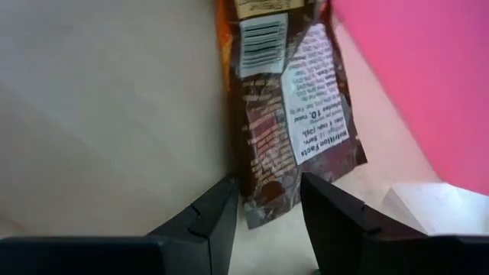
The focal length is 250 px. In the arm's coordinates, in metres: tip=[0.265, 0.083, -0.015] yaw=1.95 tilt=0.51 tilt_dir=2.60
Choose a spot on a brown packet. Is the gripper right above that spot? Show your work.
Brown packet: pixel (294, 137)
Where the gripper would land: (269, 182)
Error right in the picture ≈ 0.010 m
Error up in the picture ≈ 0.020 m
Picture right, in the arm's axes = (cos(yaw), sin(yaw)) = (cos(1.95), sin(1.95)) = (-0.370, 0.929)
Picture up, in the arm's axes = (-sin(yaw), cos(yaw)) = (-0.929, -0.370)
Move = error right × picture right + error up × picture up = 0.010 × (-0.370, 0.929) + 0.020 × (-0.929, -0.370) = (-0.022, 0.002) m
Goal = tip + move = (0.265, 0.083) + (-0.022, 0.002) = (0.243, 0.085) m
Distance to move = √((-0.022)² + 0.002²) = 0.022 m
Lined up (within 0.02 m)? 0.022 ≥ 0.02, so no
